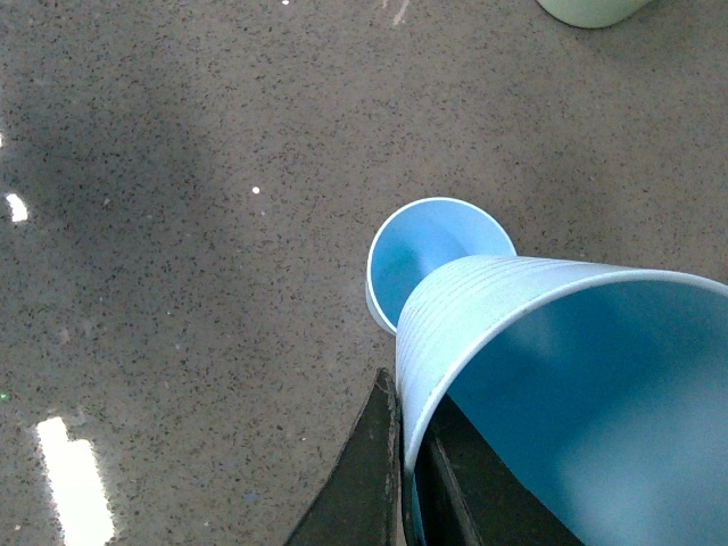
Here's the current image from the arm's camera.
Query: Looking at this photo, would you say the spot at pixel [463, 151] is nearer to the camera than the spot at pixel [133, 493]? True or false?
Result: False
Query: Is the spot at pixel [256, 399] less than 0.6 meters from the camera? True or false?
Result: True
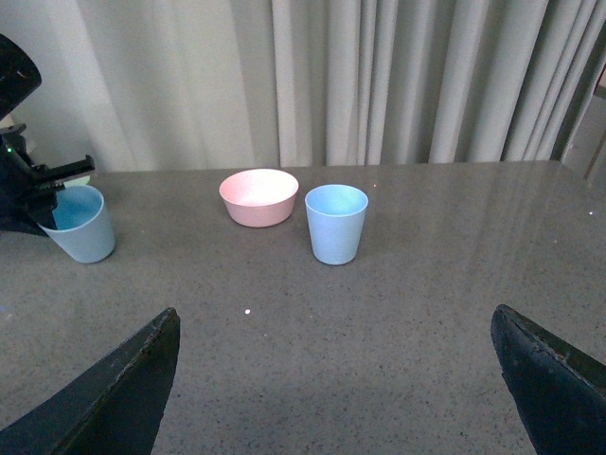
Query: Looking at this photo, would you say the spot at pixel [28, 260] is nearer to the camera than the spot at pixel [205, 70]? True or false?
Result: True
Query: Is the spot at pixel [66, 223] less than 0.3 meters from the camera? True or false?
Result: False
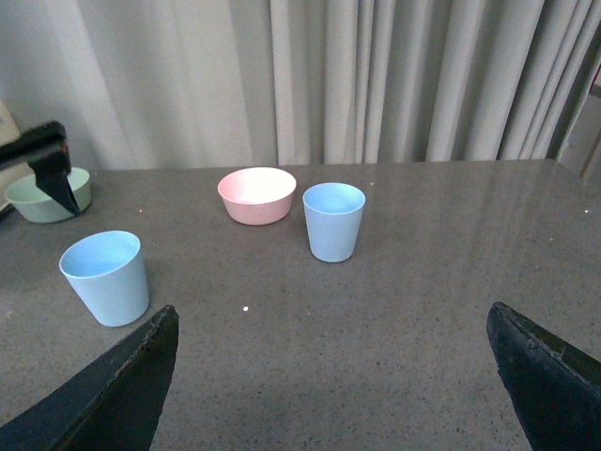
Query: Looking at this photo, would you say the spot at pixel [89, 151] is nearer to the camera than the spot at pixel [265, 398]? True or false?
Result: False
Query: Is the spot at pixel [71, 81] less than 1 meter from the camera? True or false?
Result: True
